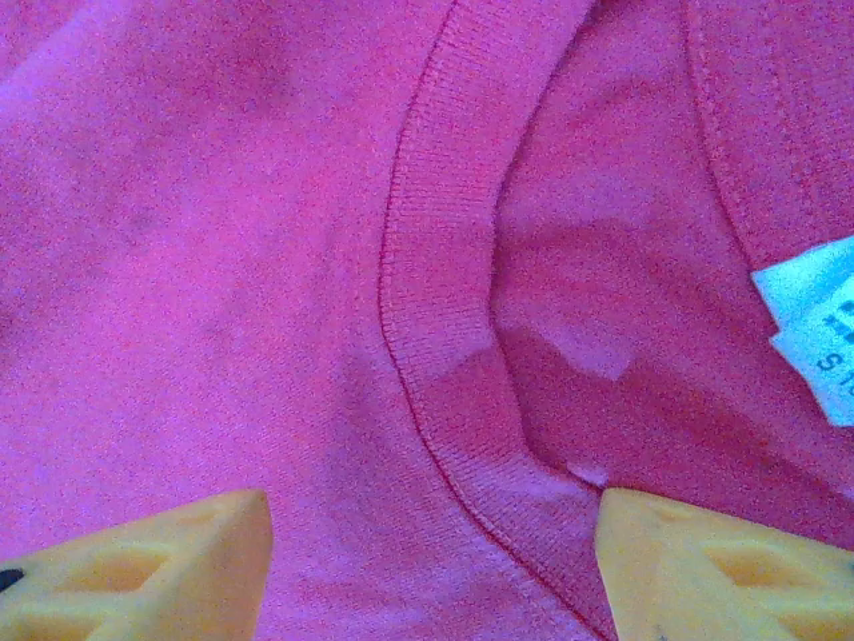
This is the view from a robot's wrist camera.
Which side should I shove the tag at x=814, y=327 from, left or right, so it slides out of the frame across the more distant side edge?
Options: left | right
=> right
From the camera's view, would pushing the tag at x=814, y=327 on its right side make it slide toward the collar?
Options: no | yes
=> yes
